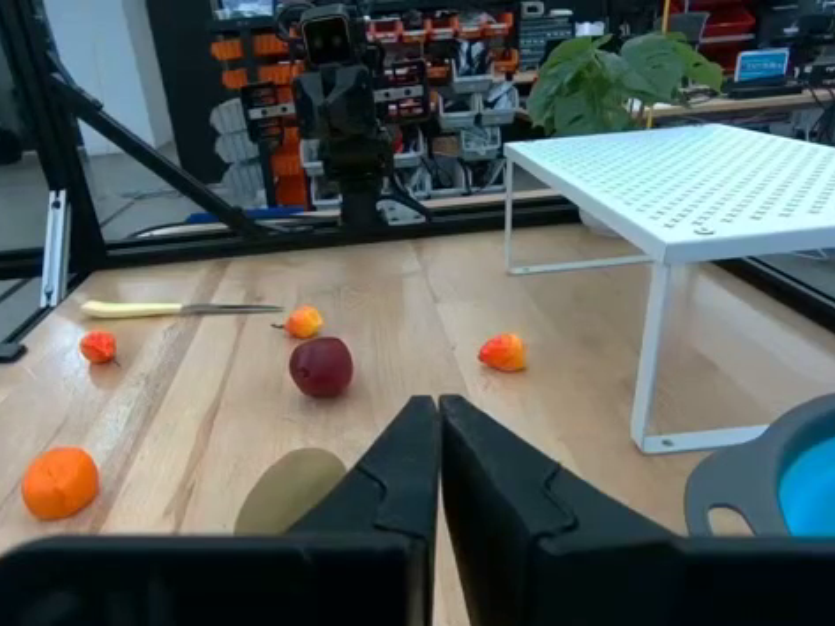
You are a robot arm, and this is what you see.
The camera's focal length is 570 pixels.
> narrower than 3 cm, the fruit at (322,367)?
nope
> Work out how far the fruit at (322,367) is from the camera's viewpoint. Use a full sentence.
Judging by eye, the fruit at (322,367) is 41.2 cm from the camera.
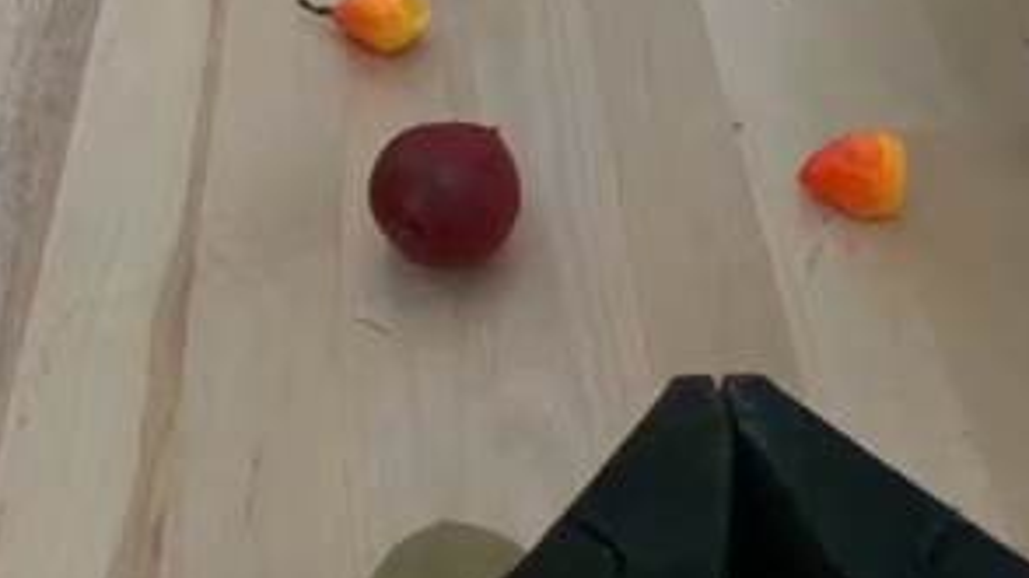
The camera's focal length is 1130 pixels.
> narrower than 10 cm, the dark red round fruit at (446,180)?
yep
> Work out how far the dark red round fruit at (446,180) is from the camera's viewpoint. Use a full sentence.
Judging by eye, the dark red round fruit at (446,180) is 34.2 cm from the camera.
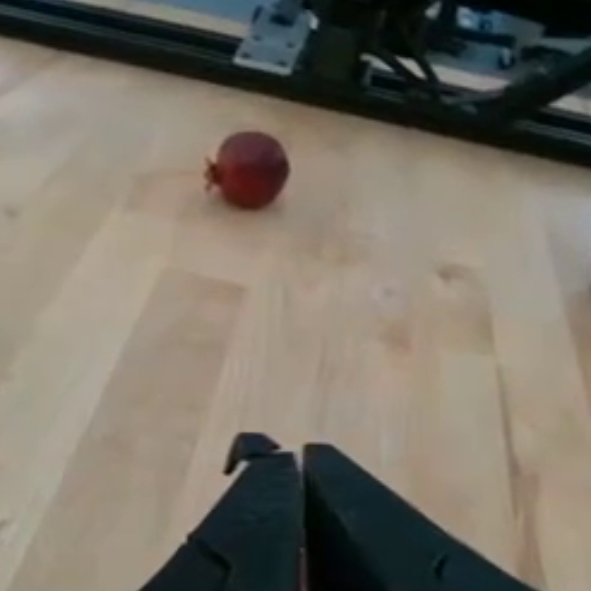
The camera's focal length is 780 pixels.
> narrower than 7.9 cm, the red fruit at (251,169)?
yep
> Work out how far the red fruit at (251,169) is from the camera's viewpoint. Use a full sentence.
Judging by eye, the red fruit at (251,169) is 48.7 cm from the camera.
